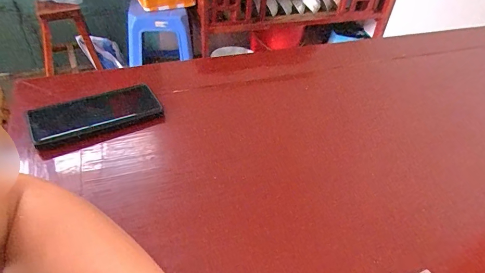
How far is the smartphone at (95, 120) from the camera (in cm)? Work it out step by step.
Edge pixels: (29, 132), (158, 99)
Real size across the view ≈ 17.7 cm
Size in the image = √((158 − 29)² + (132 − 99)²) = 133 px
Focal length ≈ 340 px
Depth = focal length × real size ÷ size in the image = 340 × 17.7 ÷ 133 = 45.2 cm
